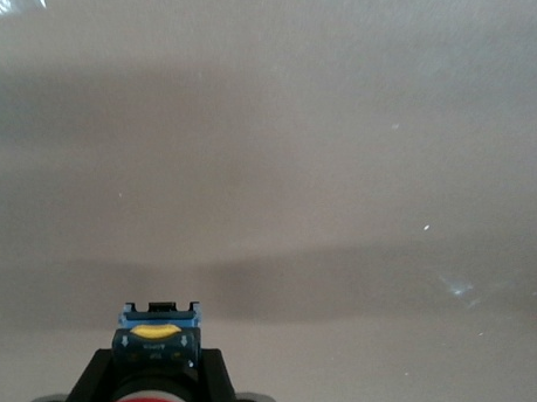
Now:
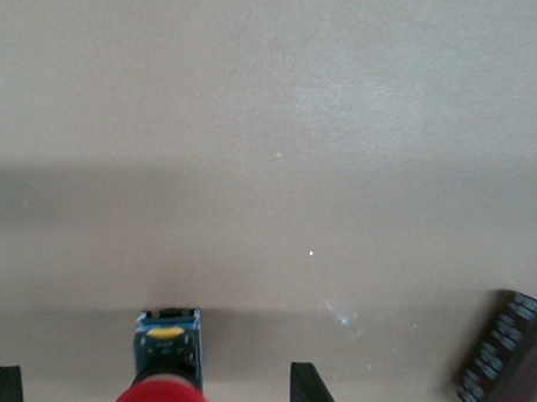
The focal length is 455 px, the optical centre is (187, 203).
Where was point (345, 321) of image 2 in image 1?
[459, 292]
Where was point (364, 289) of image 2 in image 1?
[481, 259]
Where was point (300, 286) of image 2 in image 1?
[411, 260]
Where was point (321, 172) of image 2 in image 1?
[441, 140]
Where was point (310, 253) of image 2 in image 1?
[425, 227]
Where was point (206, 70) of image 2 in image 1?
[313, 34]
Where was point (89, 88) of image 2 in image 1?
[180, 65]
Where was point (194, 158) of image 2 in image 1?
[299, 134]
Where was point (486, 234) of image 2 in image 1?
out of view
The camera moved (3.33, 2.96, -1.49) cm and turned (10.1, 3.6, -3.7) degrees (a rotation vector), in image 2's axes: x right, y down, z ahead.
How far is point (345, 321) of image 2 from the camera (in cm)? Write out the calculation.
Match in image 1: (459, 292)
Lens distortion: small
Corrected for the turn = (459, 292) rotated by (-10.1, -3.6, 3.7) degrees = (426, 392)
Disparity in x = 426 - 345 = 81 px
Pixels from centre = 426 - 187 = 239 px
Depth = (focal length · move right - pixels from centre · move ahead) / disparity = (455 · 3.33 - 239 · (-1.49)) / 81 = (1515.15 - (-356.11)) / 81 = 1871.26 / 81 = 23.1 cm
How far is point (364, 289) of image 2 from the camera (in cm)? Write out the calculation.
Match in image 1: (481, 259)
Lens distortion: small
Corrected for the turn = (481, 259) rotated by (-10.1, -3.6, 3.7) degrees = (446, 358)
Disparity in x = 446 - 364 = 82 px
Pixels from centre = 446 - 187 = 259 px
Depth = (focal length · move right - pixels from centre · move ahead) / disparity = (455 · 3.33 - 259 · (-1.49)) / 82 = (1515.15 - (-385.91)) / 82 = 1901.06 / 82 = 23.2 cm
